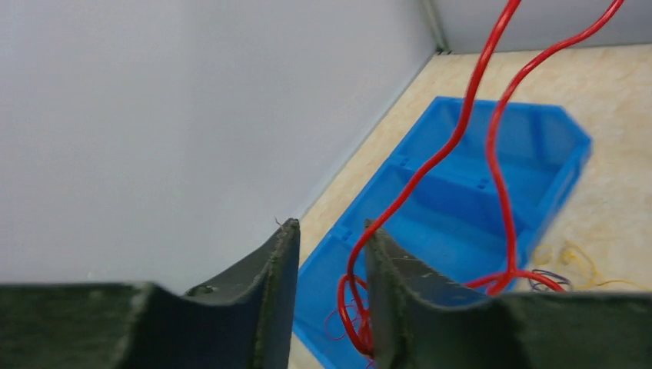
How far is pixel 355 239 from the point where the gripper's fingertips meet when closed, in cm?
34.8

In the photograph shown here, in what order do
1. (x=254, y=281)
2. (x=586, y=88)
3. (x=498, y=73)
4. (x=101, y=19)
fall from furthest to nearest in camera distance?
(x=498, y=73)
(x=586, y=88)
(x=101, y=19)
(x=254, y=281)

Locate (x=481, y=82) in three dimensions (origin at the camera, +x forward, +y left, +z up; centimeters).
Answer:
(72.9, -33.2, 22.5)

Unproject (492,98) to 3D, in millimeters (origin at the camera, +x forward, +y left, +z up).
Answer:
(685, -334, 179)

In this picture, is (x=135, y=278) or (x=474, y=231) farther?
(x=135, y=278)

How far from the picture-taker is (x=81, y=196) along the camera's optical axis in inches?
20.59

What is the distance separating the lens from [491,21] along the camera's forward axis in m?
0.792

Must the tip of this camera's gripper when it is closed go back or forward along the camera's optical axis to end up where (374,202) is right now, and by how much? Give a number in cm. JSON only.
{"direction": "forward", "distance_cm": 40.5}

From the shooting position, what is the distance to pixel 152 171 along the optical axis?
22.69 inches

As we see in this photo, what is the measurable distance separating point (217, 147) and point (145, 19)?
0.234 metres

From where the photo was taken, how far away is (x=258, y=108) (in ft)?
2.182

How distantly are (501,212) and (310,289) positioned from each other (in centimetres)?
29.8

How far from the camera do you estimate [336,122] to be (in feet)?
2.595

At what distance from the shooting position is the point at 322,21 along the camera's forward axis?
0.701 metres

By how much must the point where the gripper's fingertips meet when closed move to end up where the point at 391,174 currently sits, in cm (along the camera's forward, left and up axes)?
(41.1, -10.2, 3.7)

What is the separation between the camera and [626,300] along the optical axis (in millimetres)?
33

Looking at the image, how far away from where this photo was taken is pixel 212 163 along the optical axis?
63.7 cm

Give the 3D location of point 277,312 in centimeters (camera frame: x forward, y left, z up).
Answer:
(8.2, 1.3, -3.2)

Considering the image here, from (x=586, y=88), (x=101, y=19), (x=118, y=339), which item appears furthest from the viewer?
(x=586, y=88)

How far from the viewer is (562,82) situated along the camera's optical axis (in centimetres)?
61.6

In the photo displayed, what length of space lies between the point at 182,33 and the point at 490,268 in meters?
0.610

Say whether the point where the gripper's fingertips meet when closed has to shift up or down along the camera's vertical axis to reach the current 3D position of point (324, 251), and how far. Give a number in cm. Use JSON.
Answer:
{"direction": "down", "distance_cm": 8.5}

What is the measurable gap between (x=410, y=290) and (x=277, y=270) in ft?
0.115

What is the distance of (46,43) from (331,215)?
0.540 m

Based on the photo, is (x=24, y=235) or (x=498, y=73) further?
(x=498, y=73)

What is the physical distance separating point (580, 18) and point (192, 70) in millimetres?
763

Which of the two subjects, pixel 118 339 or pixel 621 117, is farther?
pixel 621 117
